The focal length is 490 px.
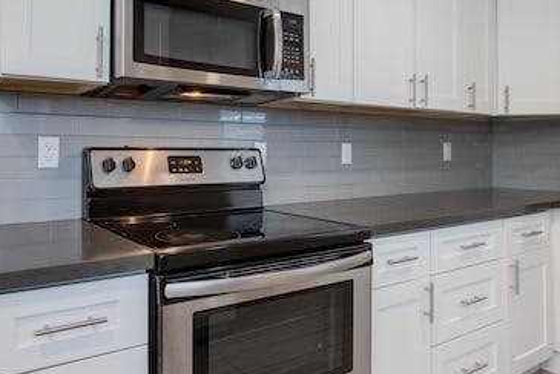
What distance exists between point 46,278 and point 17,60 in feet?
2.13

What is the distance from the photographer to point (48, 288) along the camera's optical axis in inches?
42.9

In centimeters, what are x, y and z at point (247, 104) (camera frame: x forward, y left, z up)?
(212, 15, 37)

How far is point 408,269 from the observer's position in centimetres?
196

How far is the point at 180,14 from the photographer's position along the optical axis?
1.54 metres

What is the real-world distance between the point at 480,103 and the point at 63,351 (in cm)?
247

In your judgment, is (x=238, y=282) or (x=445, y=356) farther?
(x=445, y=356)

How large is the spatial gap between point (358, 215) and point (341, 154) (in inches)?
25.2

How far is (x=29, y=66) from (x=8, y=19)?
5.7 inches

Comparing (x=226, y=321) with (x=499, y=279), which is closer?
(x=226, y=321)

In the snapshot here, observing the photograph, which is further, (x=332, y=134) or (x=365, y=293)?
(x=332, y=134)

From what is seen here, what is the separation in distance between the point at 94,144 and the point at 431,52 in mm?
1719

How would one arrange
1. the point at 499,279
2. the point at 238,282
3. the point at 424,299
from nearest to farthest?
the point at 238,282 → the point at 424,299 → the point at 499,279

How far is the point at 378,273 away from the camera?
185 cm

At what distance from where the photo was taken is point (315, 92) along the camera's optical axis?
2019 mm

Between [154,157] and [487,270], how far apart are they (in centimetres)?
156

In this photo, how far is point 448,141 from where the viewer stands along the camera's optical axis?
10.5 feet

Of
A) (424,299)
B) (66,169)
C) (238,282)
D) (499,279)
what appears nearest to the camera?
(238,282)

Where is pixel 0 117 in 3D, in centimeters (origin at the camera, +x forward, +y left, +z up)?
(155, 96, 24)

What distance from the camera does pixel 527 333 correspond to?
2617 mm

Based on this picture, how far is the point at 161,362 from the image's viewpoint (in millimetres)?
1245

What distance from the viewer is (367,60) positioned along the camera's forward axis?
2.21 m

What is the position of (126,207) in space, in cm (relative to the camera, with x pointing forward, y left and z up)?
(173, 56, -8)
